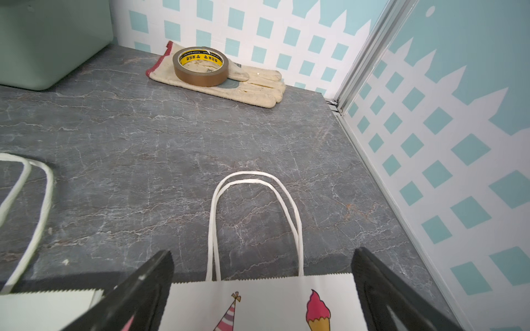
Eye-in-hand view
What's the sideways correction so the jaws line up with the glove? 20 millimetres left.
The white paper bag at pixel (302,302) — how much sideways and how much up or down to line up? Move 32 millimetres right and 70 millimetres down to align with the white paper bag at pixel (302,302).
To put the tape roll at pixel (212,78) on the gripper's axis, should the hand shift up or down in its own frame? For pointing at the tape roll at pixel (212,78), the required vertical shift in gripper coordinates is up.
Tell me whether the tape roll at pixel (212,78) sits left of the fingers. Yep
